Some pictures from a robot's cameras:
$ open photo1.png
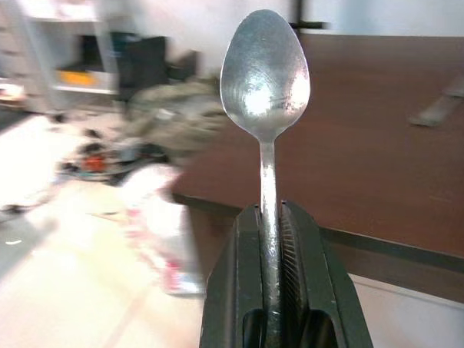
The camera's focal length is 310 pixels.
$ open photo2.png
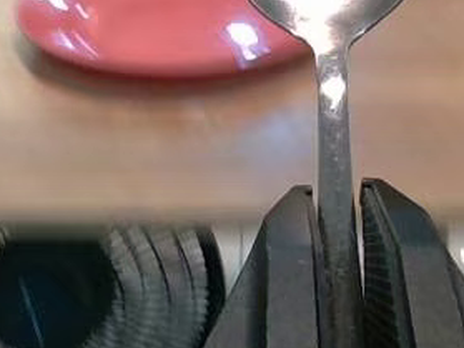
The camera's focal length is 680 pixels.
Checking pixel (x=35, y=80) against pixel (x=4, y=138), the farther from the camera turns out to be pixel (x=35, y=80).
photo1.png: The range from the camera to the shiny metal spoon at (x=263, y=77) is 121 mm.
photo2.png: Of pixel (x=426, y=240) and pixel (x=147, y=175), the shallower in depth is pixel (x=426, y=240).
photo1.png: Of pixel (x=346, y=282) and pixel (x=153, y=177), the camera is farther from pixel (x=153, y=177).
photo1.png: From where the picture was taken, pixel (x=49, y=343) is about 918 mm away.
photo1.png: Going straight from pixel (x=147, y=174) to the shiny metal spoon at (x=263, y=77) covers 1051 mm.
